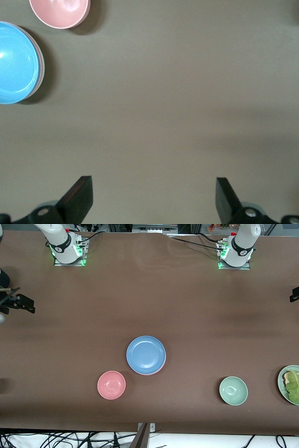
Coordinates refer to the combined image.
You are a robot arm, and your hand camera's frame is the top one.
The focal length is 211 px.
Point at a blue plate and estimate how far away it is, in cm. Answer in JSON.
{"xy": [13, 62], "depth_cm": 53.7}
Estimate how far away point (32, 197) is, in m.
0.630
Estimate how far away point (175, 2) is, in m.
0.502
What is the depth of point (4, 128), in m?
0.590
